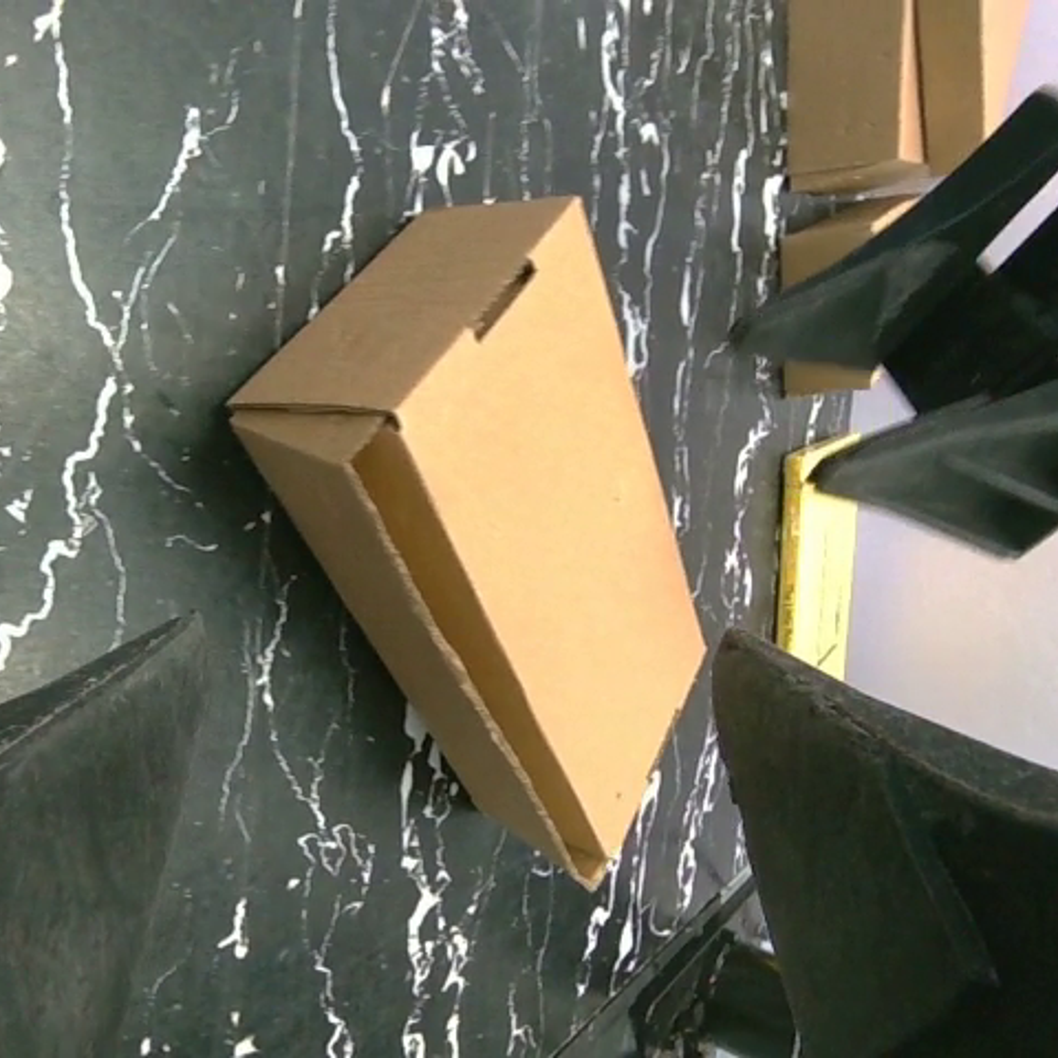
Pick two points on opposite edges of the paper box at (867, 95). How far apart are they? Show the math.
Real size: about 6.7 cm
Endpoints: (787, 95), (918, 95)
Apparent size = 918 - 787 = 131 px
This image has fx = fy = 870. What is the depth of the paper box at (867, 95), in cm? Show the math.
Depth = focal length * real size / apparent size = 870 * 6.7 / 131 = 44.5 cm
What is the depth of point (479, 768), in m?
0.27
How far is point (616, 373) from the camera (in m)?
0.24
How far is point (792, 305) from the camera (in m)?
0.28
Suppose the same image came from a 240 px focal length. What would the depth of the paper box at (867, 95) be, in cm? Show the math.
Depth = focal length * real size / apparent size = 240 * 6.7 / 131 = 12.3 cm
